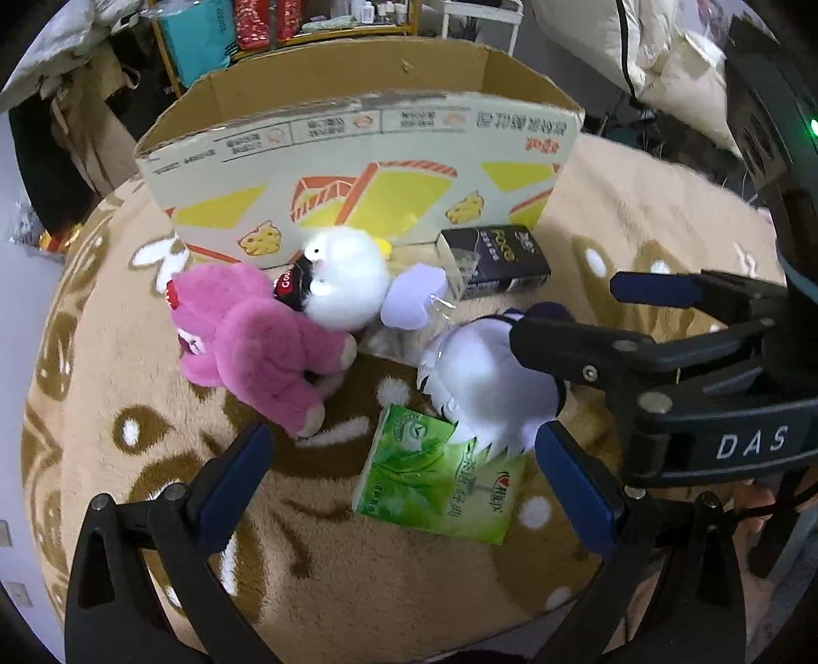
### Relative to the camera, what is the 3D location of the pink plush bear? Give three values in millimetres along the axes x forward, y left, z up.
135, 74, -4

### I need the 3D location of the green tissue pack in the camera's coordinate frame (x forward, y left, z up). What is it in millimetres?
126, -9, -65

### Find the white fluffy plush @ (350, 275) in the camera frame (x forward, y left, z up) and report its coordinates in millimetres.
155, 27, 29

